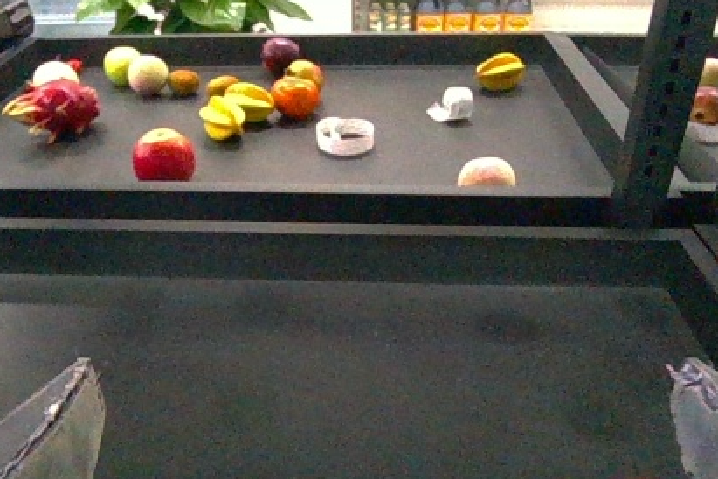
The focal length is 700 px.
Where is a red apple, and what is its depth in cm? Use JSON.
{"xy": [165, 151], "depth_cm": 104.5}
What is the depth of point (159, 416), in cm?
67.0
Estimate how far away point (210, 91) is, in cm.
134.8
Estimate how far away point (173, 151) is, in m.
1.049
